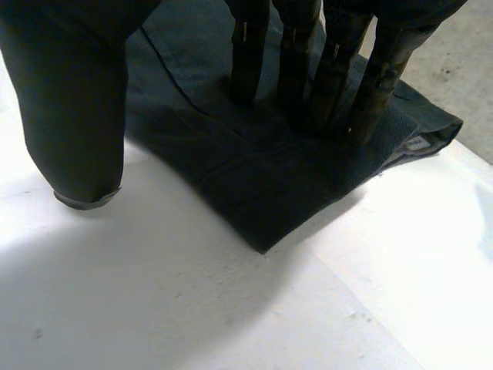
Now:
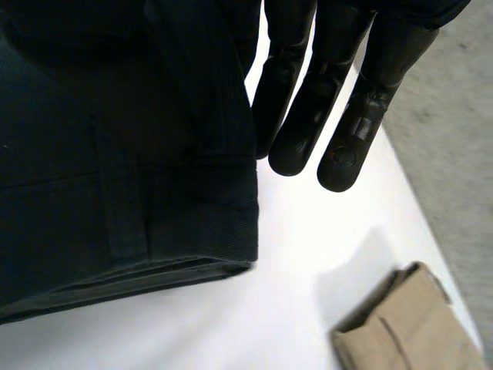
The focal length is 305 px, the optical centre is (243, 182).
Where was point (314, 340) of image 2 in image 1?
out of view
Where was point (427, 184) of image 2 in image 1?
[484, 137]
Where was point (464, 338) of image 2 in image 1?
out of view
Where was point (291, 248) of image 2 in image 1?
[428, 218]
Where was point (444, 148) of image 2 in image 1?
[484, 93]
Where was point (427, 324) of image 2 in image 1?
out of view
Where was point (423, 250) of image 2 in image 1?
out of view
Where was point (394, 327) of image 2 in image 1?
out of view
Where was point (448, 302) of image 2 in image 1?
out of view
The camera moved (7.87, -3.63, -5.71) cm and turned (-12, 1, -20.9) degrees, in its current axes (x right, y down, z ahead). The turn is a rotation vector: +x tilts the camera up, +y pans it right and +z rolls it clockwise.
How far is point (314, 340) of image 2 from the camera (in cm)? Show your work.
Same point in image 1: out of view, so can't triangulate
Depth by eye ≈ 26.9 cm
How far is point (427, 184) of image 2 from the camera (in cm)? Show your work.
Same point in image 1: (484, 137)
Lens distortion: small
Corrected for the turn = (484, 137) rotated by (12, -1, 20.9) degrees = (493, 163)
Shift in x = 493 - 427 = 66 px
Pixels from centre = 493 - 243 = 250 px
Depth = (focal length × move right - pixels from centre × move ahead) / shift = (305 × 7.87 - 250 × (-5.71)) / 66 = (2400.35 - (-1427.5)) / 66 = 3827.85 / 66 = 58.0 cm
